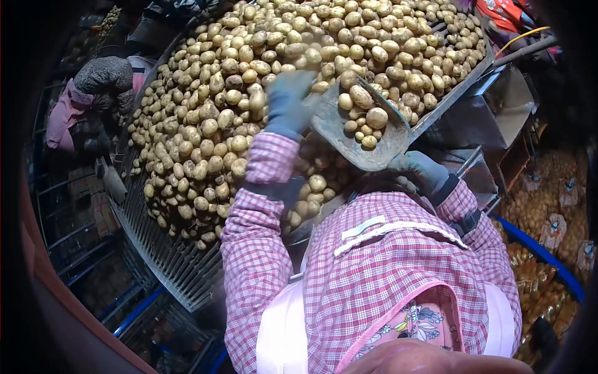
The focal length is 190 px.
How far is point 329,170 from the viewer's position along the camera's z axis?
1.743 feet

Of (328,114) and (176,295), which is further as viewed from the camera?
(176,295)

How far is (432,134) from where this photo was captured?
107.1 cm

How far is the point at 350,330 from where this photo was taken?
14.8 centimetres

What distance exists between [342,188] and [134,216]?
120.6cm

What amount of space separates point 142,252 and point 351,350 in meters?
1.37

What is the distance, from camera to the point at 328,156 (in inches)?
20.59

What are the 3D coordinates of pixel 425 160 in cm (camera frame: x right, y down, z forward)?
(24.7, -7.9, 34.8)

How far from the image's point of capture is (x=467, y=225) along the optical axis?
0.29 metres

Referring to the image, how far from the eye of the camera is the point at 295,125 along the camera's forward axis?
0.33 metres

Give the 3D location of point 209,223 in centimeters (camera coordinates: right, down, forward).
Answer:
(-37.4, 9.5, 64.0)

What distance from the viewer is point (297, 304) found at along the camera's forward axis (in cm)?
20.8

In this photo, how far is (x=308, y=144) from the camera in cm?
53.6

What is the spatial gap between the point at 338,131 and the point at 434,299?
1.373 feet

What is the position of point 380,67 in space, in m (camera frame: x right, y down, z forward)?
(0.215, -0.396, 0.450)

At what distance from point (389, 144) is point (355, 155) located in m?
0.09

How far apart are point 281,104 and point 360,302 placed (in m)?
0.34

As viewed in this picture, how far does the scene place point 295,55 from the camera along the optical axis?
433mm

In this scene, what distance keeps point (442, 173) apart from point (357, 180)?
0.24 meters
